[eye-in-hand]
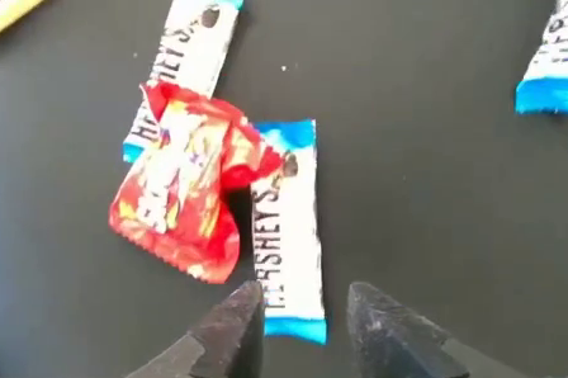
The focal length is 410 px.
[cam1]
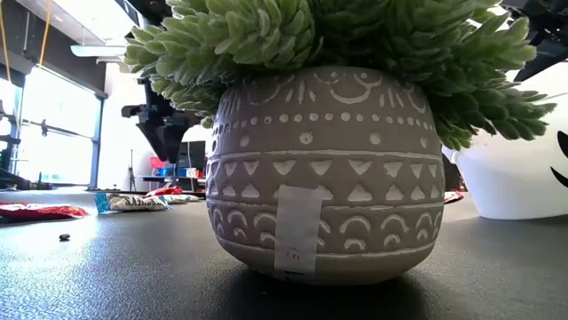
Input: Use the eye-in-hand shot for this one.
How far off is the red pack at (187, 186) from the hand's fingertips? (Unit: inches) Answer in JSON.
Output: {"result_in": 3.3}
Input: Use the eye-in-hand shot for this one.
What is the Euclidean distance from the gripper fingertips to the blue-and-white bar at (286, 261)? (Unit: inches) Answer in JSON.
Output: {"result_in": 2.7}
